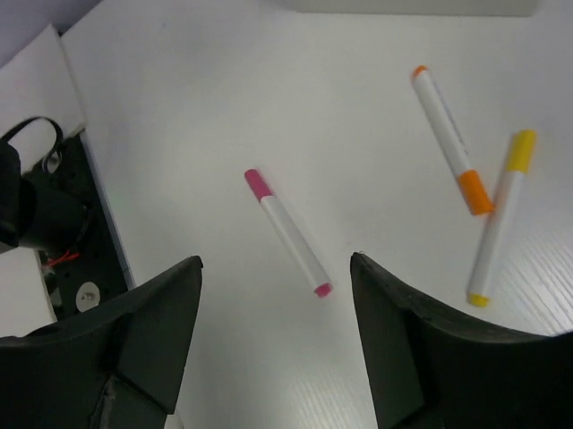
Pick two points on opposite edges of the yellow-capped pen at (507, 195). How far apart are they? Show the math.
Actual size ≈ 12.3 cm
Edge pixels: (475, 306), (527, 130)
Size in pixels = √((527 − 475)² + (306 − 130)²) = 184 px
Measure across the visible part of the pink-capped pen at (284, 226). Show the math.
Actual size ≈ 12.2 cm
Edge pixels: (249, 170), (327, 294)
Size in pixels = √((327 − 249)² + (294 − 170)²) = 146 px
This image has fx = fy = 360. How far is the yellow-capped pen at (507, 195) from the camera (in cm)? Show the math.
Distance from the camera = focal length × actual size / size in pixels = 360 × 12.3 / 184 = 24.1 cm
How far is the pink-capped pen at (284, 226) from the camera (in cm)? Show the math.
Distance from the camera = focal length × actual size / size in pixels = 360 × 12.2 / 146 = 30.1 cm
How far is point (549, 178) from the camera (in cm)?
22.9
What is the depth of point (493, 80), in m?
0.25
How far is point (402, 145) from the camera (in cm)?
26.8
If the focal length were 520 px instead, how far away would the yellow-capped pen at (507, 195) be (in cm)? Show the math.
Distance from the camera = focal length × actual size / size in pixels = 520 × 12.3 / 184 = 34.8 cm
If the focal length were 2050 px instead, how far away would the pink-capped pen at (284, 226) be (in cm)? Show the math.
Distance from the camera = focal length × actual size / size in pixels = 2050 × 12.2 / 146 = 171.3 cm
